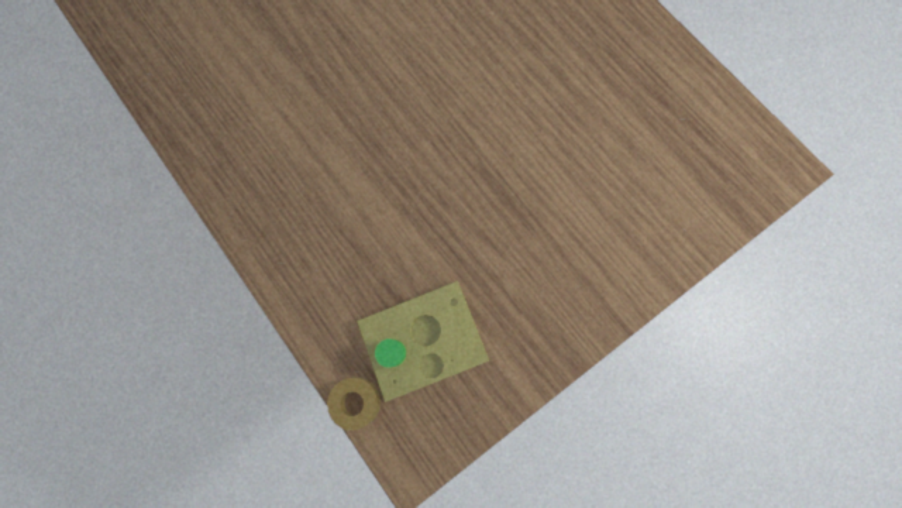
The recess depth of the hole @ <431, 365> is 0.3 inches.
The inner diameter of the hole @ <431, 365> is 1.3 inches.
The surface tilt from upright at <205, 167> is 90°.
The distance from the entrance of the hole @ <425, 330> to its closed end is 0.5 inches.
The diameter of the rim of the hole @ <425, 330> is 1.7 inches.
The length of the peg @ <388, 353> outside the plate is 1.1 inches.
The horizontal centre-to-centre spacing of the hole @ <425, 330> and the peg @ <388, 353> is 2.1 inches.
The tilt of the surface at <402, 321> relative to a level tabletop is 1°.
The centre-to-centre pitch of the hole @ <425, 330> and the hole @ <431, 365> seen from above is 1.9 inches.
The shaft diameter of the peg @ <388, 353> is 1.5 inches.
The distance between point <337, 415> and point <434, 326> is 6.9 inches.
